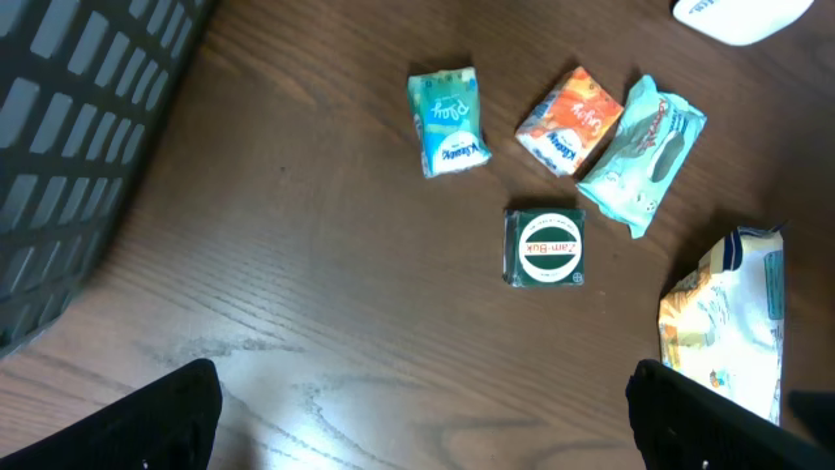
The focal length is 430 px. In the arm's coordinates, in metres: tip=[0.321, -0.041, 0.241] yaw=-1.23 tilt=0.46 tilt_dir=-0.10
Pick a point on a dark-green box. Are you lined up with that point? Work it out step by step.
Dark-green box: at (543, 230)
Where the gripper would land: (354, 264)
Gap right in the image ≈ 0.147 m
Gap up in the image ≈ 0.029 m
Image right, in the arm's axes = (cos(yaw), sin(yaw)) = (cos(-1.23), sin(-1.23)) = (0.334, -0.942)
Image up, in the arm's axes = (-sin(yaw), cos(yaw)) = (0.942, 0.334)
Move = gap right * image right + gap up * image up = 0.147 * (0.334, -0.942) + 0.029 * (0.942, 0.334) = (0.076, -0.129) m
New position = tip + move = (0.321, -0.041) + (0.076, -0.129) = (0.397, -0.170) m
Distance to move = sqrt(0.076^2 + (-0.129)^2) = 0.150 m
Lined up (within 0.02 m)? 0.150 >= 0.02, so no
